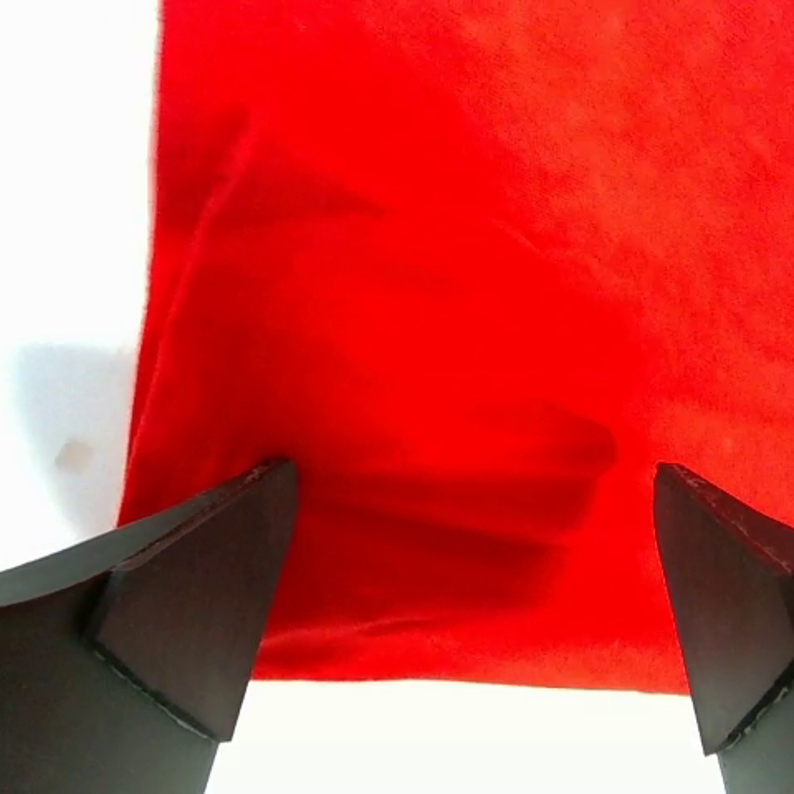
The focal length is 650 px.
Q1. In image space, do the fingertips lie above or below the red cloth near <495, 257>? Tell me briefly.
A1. In the image, the fingertips are below the red cloth near <495, 257>.

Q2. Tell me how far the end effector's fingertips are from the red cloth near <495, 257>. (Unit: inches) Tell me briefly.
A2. The gap is 1.9 in.

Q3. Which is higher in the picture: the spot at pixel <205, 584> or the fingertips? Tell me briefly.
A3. In the picture, the fingertips appear higher than the spot at pixel <205, 584>.

